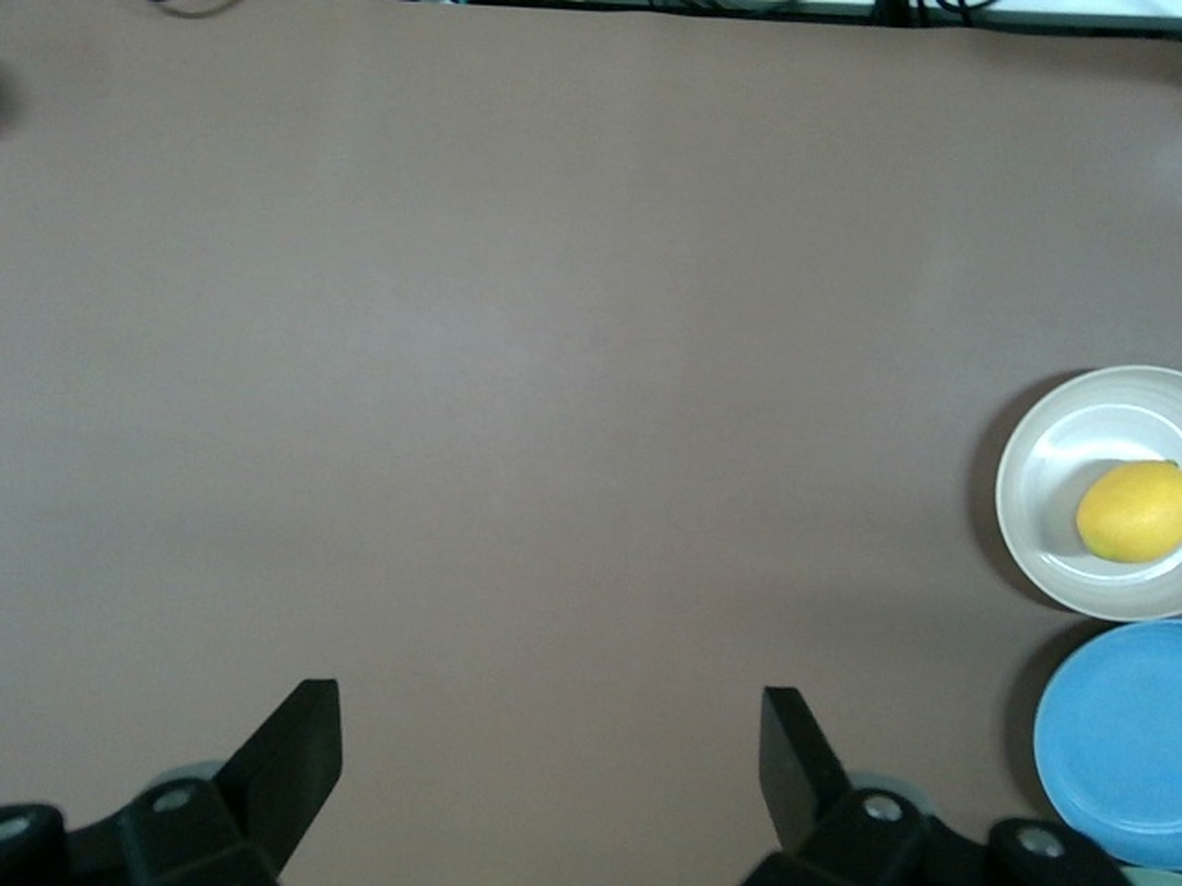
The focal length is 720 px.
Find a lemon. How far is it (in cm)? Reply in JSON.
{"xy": [1131, 512], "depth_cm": 50.1}
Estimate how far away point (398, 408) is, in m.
0.622
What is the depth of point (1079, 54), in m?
0.556
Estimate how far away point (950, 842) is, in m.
0.104
